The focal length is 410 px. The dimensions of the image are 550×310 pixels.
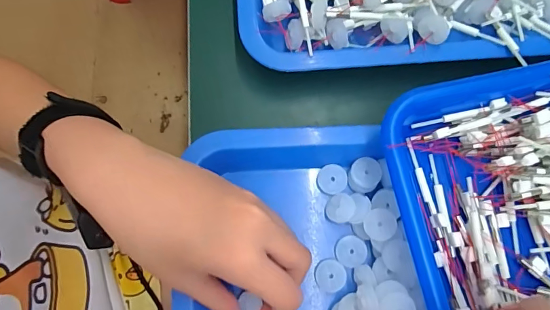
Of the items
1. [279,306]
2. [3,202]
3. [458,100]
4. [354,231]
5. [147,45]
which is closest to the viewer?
[279,306]

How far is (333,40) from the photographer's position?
293mm

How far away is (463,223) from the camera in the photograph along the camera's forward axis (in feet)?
0.82

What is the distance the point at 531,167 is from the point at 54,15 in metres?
1.29

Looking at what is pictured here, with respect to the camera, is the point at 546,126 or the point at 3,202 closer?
the point at 546,126

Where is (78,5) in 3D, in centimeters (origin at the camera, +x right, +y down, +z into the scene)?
(-56.5, -43.0, 117.6)

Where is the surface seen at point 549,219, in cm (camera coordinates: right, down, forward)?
(15.9, 3.7, 23.6)

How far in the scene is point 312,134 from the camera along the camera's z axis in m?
0.28

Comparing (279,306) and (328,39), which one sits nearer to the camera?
(279,306)

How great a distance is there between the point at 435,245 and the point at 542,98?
113 mm

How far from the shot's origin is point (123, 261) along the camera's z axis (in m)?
0.45

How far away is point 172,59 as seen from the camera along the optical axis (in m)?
1.14

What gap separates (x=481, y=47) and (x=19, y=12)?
1.30m

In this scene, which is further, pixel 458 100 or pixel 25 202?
pixel 25 202

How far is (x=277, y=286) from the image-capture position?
224 millimetres

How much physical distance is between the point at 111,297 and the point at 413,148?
0.35 metres

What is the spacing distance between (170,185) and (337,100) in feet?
0.52

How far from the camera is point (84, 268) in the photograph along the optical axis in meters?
0.41

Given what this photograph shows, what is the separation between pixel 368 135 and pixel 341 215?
57mm

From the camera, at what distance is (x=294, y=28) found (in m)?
0.30

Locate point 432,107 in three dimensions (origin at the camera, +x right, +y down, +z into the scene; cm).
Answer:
(9.8, -3.0, 25.4)

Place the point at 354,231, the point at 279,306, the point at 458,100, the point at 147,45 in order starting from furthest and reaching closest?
the point at 147,45
the point at 354,231
the point at 458,100
the point at 279,306

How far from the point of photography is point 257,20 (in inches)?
11.63
